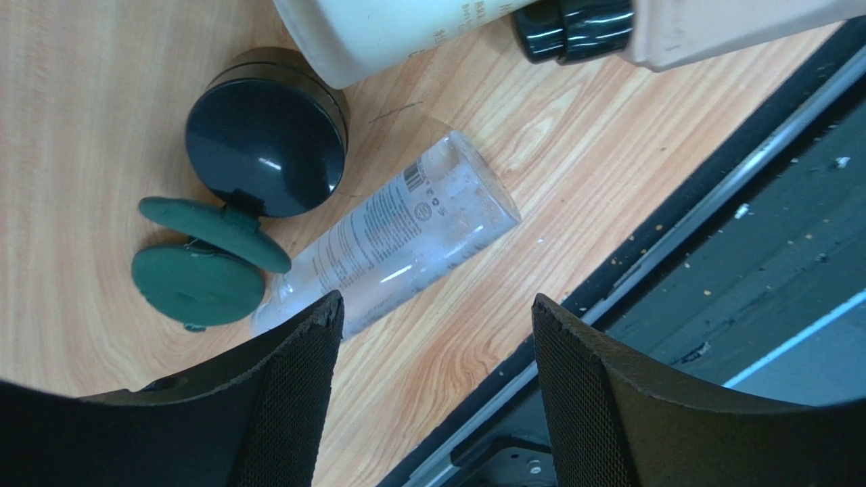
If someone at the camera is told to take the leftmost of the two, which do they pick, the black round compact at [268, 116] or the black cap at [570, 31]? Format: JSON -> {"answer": "the black round compact"}
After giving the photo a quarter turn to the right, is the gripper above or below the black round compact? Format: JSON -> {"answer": "below"}
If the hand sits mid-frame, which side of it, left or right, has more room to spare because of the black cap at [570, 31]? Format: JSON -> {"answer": "left"}
